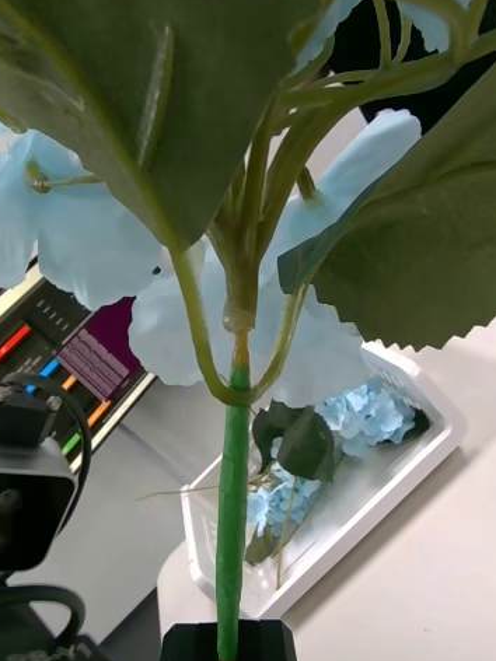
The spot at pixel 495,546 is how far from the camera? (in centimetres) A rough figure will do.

It's about 52 centimetres away.

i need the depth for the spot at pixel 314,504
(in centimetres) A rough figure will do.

Estimated at 77 centimetres.

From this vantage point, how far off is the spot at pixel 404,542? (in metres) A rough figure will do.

I'd say 0.61 metres.

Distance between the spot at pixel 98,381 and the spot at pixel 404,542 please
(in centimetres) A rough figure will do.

About 157 centimetres.

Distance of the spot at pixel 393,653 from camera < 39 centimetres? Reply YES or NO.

NO.

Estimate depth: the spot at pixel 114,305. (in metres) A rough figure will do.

Estimated at 2.10 metres.

